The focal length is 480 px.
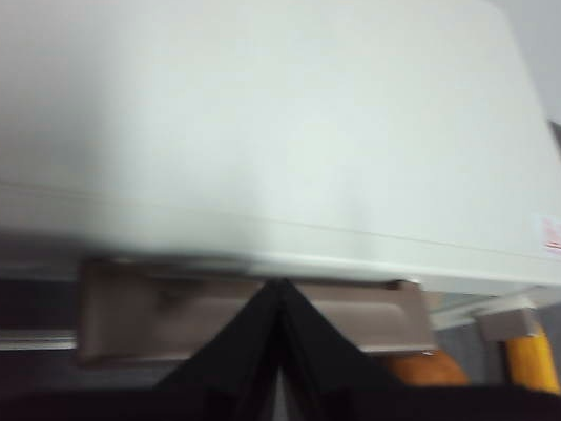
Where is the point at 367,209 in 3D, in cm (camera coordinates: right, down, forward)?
(3.5, 0.0, 19.2)

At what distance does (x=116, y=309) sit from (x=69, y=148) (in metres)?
0.046

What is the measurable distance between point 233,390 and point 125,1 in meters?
0.146

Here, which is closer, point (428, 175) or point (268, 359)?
point (268, 359)

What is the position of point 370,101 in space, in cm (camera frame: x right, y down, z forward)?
(4.1, -5.1, 21.9)

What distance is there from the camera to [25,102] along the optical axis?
13.2 centimetres

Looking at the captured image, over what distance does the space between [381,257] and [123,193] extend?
0.328 feet

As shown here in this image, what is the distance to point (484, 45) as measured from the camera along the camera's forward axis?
314mm

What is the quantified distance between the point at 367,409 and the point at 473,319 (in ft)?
0.926

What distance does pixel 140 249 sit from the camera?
0.137 metres

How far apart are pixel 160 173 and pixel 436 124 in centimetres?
15.4

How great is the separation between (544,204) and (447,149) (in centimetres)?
8.0

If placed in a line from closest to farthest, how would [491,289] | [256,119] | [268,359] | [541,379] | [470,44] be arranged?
1. [268,359]
2. [256,119]
3. [491,289]
4. [470,44]
5. [541,379]

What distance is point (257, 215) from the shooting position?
16.0 centimetres

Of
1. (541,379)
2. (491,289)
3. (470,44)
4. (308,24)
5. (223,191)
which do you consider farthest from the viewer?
(541,379)

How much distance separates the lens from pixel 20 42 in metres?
0.139

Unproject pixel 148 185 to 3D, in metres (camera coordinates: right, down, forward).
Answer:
(-0.039, -0.008, 0.142)

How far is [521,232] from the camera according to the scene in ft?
0.813

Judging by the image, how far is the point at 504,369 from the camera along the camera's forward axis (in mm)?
513

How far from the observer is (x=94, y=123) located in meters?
0.141

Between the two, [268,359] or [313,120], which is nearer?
[268,359]

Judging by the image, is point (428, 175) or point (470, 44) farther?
point (470, 44)

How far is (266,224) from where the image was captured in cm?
16.1
